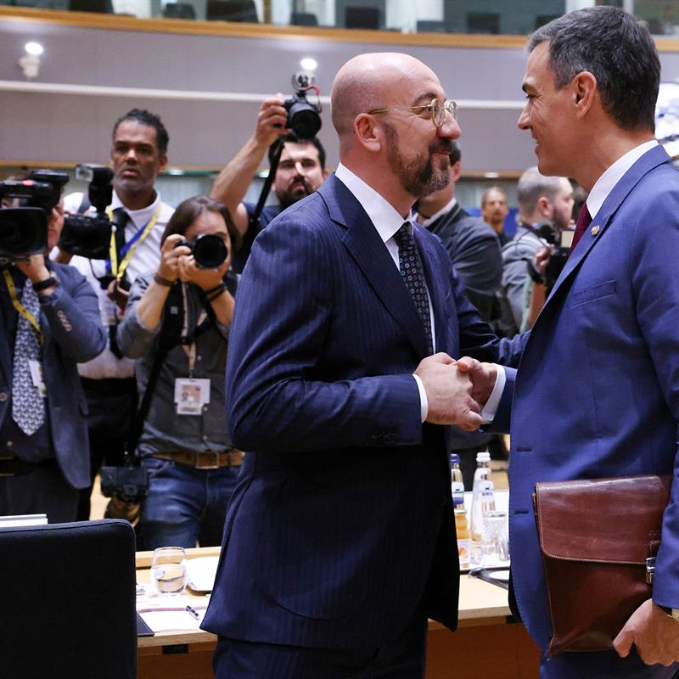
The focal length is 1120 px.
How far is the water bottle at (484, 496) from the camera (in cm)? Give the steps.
Opposite edges: (487, 452), (479, 541)
Real span ≈ 23.1 cm
Span in pixels = √((487 - 479)² + (541 - 452)²) = 89 px
Distance from the camera = focal length · real span / span in pixels = 1120 · 23.1 / 89 = 290.7 cm
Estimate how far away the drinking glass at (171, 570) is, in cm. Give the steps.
Opposite edges: (168, 547), (168, 594)
Real span ≈ 10.5 cm
Span in pixels = 594 - 547 = 47 px
Distance from the camera = focal length · real span / span in pixels = 1120 · 10.5 / 47 = 250.2 cm
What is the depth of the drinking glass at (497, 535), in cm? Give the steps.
Opposite edges: (495, 511), (496, 567)
Real span ≈ 14.2 cm
Span in pixels = √((496 - 495)² + (567 - 511)²) = 56 px
Distance from the camera = focal length · real span / span in pixels = 1120 · 14.2 / 56 = 284.0 cm
